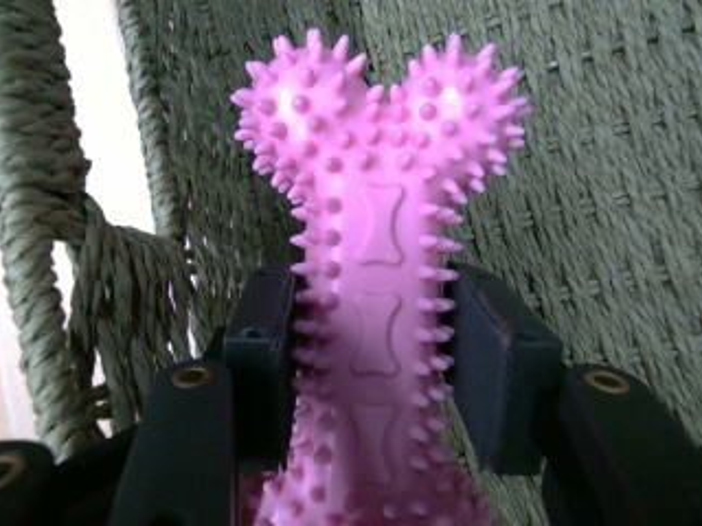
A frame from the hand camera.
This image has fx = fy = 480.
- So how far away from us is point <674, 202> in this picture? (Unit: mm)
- around 161 millimetres
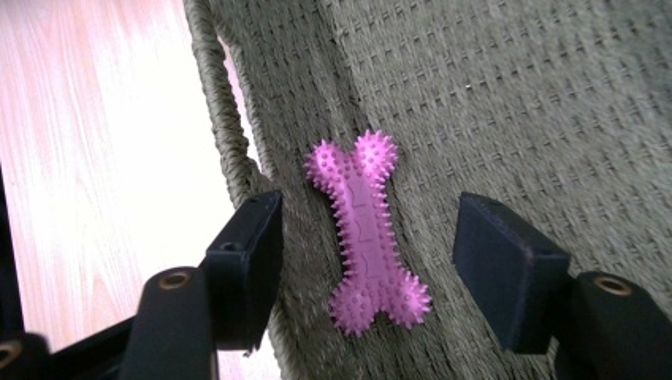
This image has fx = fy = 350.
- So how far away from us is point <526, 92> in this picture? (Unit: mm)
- around 223 millimetres
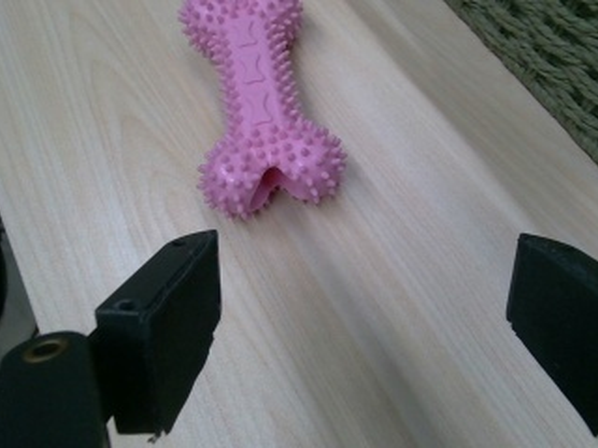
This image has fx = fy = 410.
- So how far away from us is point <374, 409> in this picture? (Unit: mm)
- around 145 millimetres
